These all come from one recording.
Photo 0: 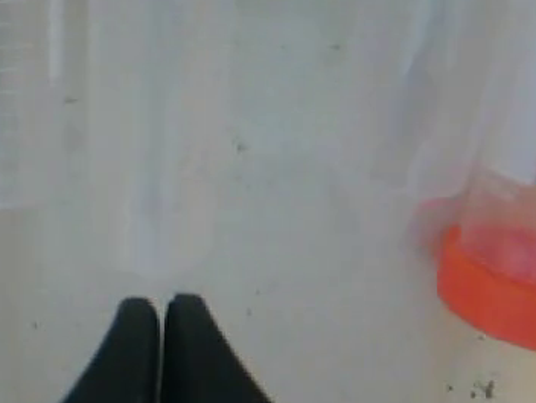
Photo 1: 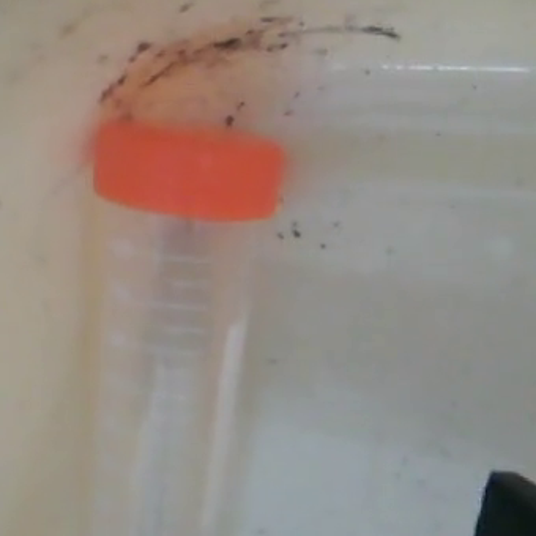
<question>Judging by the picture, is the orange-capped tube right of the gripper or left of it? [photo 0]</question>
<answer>right</answer>
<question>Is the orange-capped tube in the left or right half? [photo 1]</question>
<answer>left</answer>
